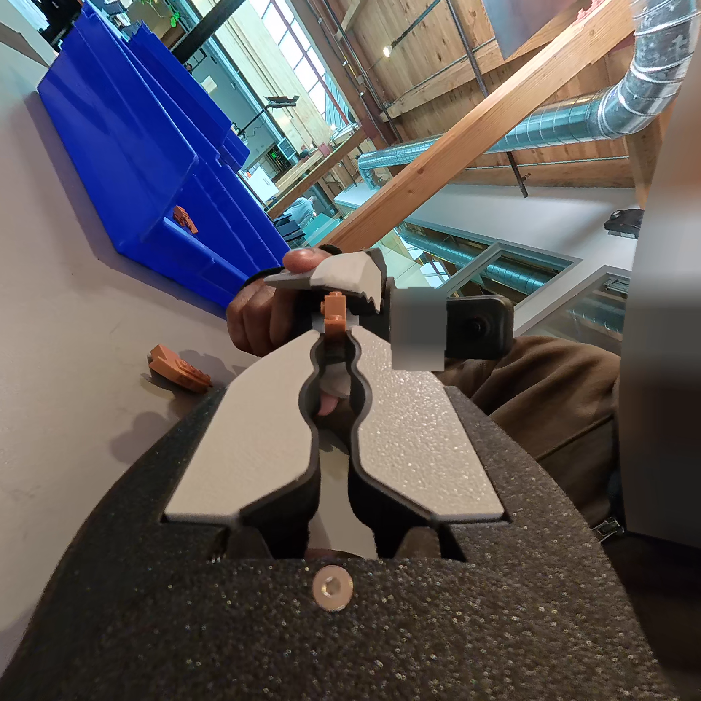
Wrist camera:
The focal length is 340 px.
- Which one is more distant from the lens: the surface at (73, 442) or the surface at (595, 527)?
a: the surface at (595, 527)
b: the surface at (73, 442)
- a
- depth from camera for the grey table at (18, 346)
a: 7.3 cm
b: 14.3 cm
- b
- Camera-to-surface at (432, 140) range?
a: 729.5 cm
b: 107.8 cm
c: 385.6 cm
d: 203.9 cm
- c
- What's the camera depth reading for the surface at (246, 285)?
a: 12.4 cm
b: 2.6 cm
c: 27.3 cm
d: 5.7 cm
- c
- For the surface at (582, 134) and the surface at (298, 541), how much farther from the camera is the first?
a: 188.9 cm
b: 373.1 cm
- a
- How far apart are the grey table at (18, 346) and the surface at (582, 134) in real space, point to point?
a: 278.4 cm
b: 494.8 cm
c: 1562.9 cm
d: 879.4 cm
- a
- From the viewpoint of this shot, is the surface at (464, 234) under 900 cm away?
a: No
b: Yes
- b
